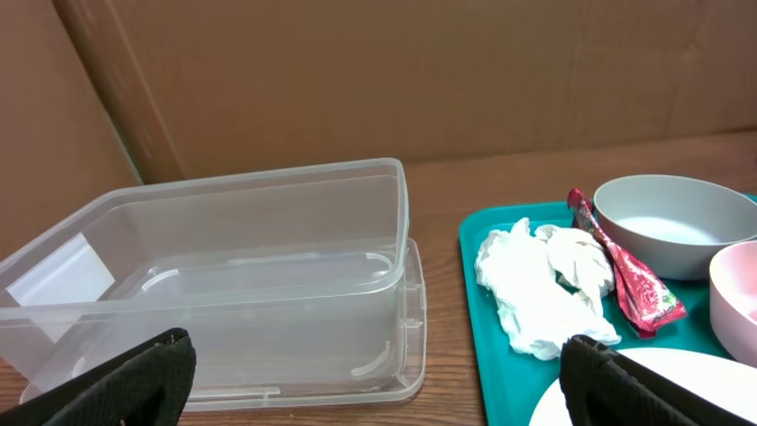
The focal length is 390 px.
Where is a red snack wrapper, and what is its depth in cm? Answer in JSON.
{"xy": [653, 308], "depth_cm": 27.2}
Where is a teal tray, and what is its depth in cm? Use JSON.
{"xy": [518, 376], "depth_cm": 26.2}
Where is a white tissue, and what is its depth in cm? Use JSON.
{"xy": [545, 315], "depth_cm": 28.1}
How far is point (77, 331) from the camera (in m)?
0.252
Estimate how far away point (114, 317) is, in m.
0.233
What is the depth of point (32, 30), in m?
0.518
